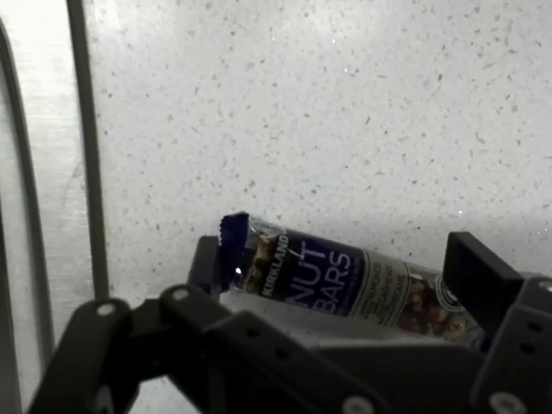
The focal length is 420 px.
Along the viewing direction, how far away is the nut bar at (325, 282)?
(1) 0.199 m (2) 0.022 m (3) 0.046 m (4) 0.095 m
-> (1) 0.199 m
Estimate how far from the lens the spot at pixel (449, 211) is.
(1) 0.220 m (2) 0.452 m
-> (1) 0.220 m
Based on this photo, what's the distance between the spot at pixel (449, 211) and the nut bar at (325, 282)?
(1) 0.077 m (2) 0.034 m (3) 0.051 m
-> (1) 0.077 m
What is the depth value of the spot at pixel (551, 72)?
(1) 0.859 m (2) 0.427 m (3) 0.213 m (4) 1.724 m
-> (3) 0.213 m
